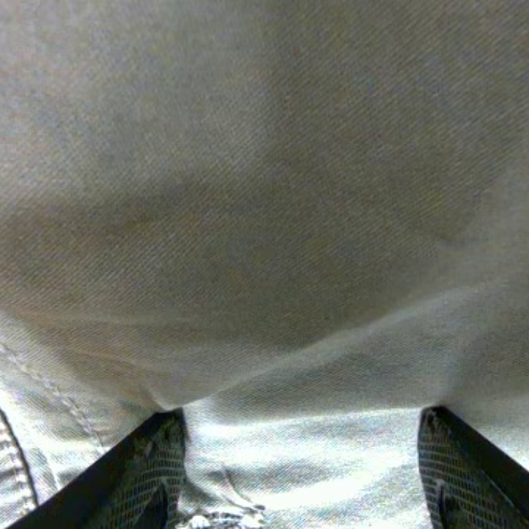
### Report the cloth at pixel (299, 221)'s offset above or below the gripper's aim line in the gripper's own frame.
4.3 centimeters up

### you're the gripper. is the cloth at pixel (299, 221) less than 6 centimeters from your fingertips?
yes

